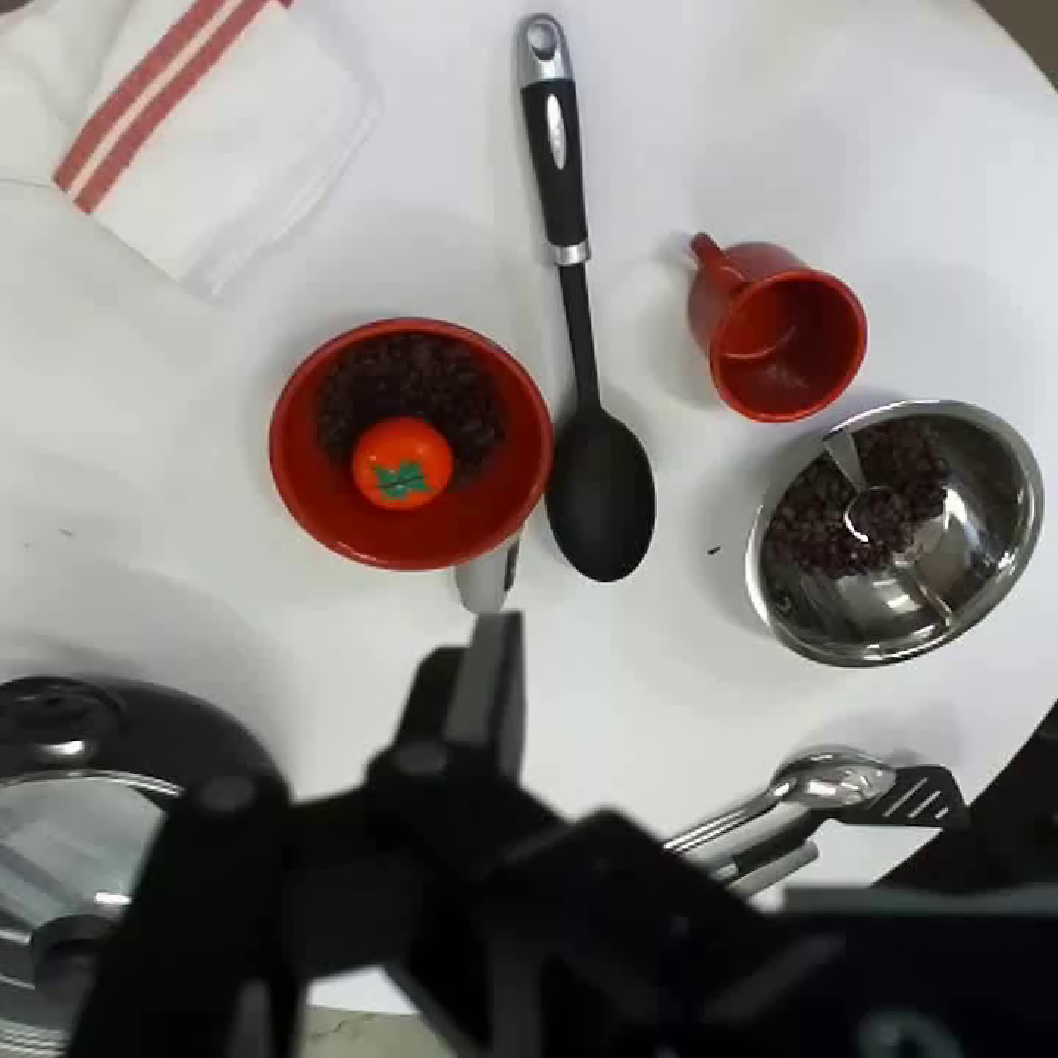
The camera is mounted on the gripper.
As the crow flies, the cup seen at (764,329) to the toy tomato seen at (403,463) is 0.232 m.
For the red bowl seen at (415,520), the width is 0.165 m.
In the real scene, the black spoon seen at (601,494) and the red bowl seen at (415,520) are separated by 0.119 m, point to point.
The real width of the toy tomato seen at (403,463) is roughly 0.061 m.
